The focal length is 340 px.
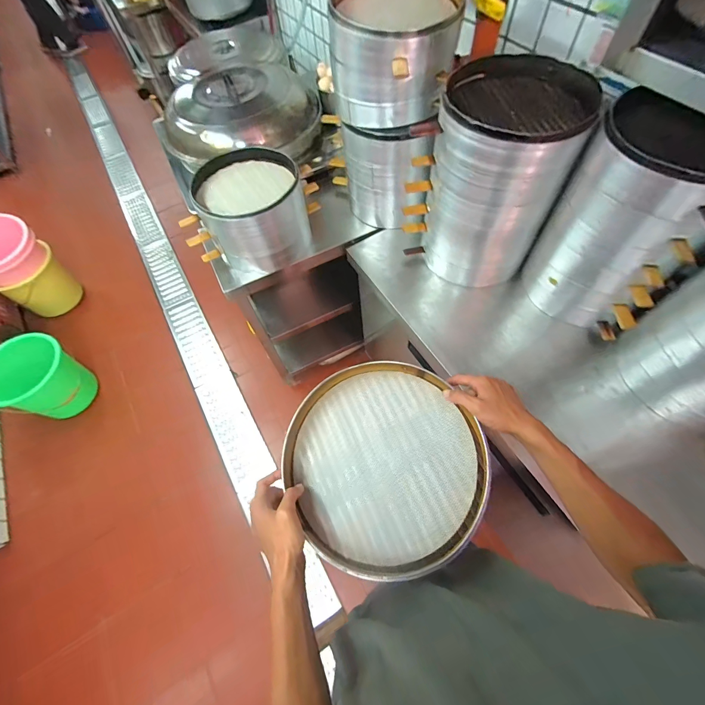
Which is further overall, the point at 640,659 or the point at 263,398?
the point at 263,398

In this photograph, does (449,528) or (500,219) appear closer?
(449,528)

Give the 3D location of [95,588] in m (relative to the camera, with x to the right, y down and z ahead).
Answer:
(-1.034, 0.953, 1.359)

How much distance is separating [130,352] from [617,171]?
211.5cm

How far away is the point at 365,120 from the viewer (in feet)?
2.711

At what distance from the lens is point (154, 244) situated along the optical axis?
7.323 feet

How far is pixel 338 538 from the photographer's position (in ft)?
1.526

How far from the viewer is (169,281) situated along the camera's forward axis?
2046mm

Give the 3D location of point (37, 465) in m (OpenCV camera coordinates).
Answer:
(-1.429, 0.512, 1.529)

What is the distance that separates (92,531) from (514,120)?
203.0 cm

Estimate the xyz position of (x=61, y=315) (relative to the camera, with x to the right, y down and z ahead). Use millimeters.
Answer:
(-1667, -213, 1930)

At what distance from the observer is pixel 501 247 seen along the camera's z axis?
2.815 ft

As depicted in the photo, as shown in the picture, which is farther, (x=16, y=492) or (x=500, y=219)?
(x=16, y=492)

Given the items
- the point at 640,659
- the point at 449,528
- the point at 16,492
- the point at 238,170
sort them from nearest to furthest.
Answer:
the point at 640,659 → the point at 449,528 → the point at 238,170 → the point at 16,492

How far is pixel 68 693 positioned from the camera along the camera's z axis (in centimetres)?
117.6

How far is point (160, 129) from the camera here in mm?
1234

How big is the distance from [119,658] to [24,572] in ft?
1.671

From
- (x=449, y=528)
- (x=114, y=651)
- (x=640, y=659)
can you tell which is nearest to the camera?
(x=640, y=659)

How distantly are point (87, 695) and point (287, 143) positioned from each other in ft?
6.659

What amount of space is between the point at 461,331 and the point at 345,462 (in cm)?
53.9

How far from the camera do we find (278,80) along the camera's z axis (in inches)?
43.93

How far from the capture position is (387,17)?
0.773 m

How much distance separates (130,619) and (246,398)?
953 mm
